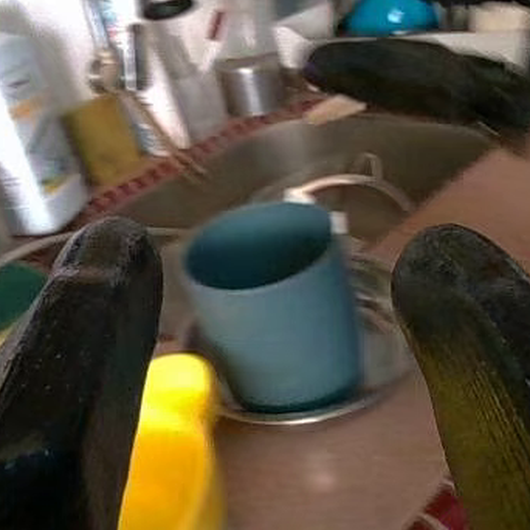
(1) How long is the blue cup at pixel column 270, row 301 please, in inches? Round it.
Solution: 4 in or so.
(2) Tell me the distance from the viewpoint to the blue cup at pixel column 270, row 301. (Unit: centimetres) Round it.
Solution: Approximately 28 cm.
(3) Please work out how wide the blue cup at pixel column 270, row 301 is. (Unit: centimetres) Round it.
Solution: I'd estimate 8 cm.
